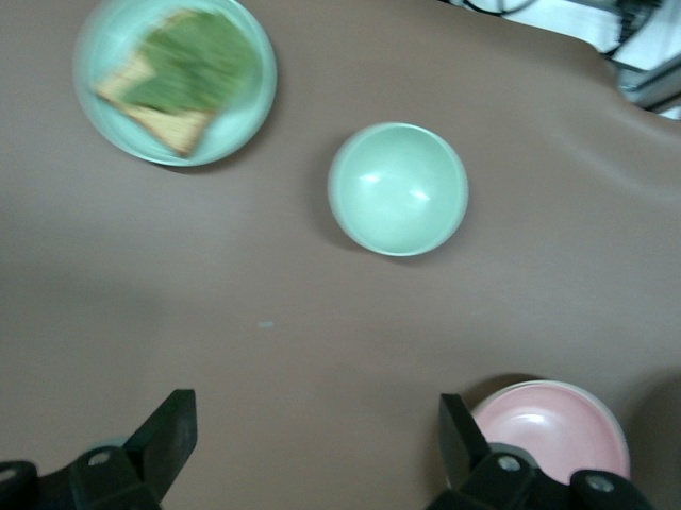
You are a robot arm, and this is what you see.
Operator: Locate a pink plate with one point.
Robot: (552, 432)
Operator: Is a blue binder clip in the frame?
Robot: no
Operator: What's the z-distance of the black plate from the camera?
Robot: not in this picture
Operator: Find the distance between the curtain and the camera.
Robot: curtain not visible
